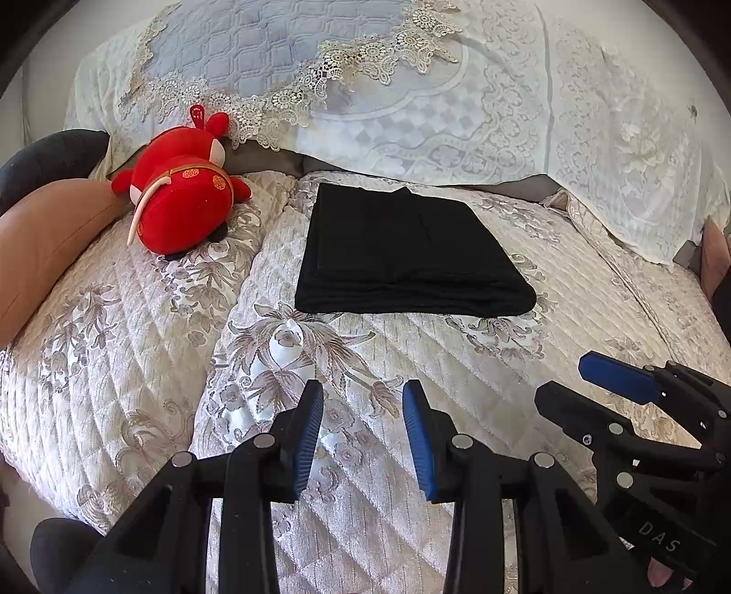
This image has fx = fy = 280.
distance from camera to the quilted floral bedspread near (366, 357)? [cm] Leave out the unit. 20.5
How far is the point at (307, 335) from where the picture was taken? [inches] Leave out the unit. 8.6
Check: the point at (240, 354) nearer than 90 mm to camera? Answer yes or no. no
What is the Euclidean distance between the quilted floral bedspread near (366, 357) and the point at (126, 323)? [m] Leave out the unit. 0.236
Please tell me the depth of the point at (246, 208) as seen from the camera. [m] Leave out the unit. 0.377
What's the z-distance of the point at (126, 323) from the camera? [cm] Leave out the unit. 20.6
